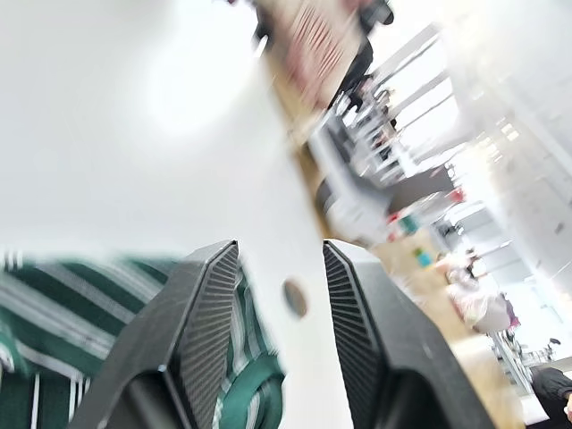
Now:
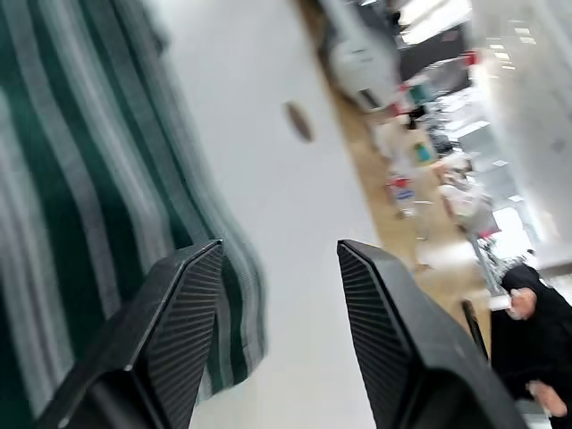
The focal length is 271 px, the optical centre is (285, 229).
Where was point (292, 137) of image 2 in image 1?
[289, 319]
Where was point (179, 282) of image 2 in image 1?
on the gripper
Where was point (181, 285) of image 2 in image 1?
on the gripper
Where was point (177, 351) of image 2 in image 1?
on the gripper
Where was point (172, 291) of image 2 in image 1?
on the gripper
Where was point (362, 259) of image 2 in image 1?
on the gripper
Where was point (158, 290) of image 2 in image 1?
on the gripper
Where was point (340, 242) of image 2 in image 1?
on the gripper
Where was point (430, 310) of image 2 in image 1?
on the gripper
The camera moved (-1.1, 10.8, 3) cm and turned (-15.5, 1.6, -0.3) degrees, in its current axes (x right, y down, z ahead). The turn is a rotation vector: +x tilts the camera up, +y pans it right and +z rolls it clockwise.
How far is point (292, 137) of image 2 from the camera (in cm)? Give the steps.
In image 1: (289, 319)
Lens distortion: small
Corrected for the turn = (289, 319) rotated by (15.5, -1.6, 0.3) degrees = (281, 243)
Parallax in y = 243 − 137 = 106 px
Pixels from centre = 243 − 229 = 14 px
Depth = (focal length × move down − pixels from centre × move ahead) ÷ parallax = (271 × 10.8 − 14 × 3) ÷ 106 = (2926.8 − 42) ÷ 106 = 2884.8 ÷ 106 = 27.2 cm
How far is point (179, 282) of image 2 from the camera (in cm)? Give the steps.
In image 1: it moves with the camera, so can't triangulate
Depth ≈ 6.7 cm
